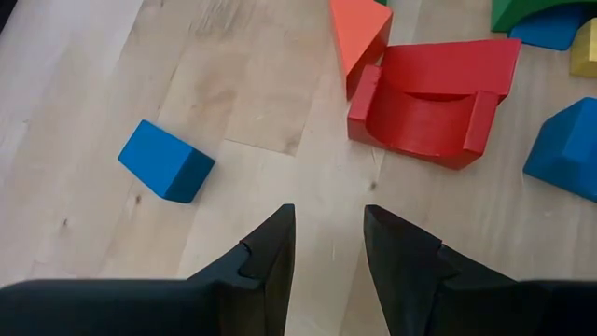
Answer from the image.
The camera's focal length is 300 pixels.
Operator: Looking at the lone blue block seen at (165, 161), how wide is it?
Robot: about 3.0 centimetres
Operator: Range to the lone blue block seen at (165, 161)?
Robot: about 15.8 centimetres
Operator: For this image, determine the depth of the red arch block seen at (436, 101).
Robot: about 15.2 centimetres
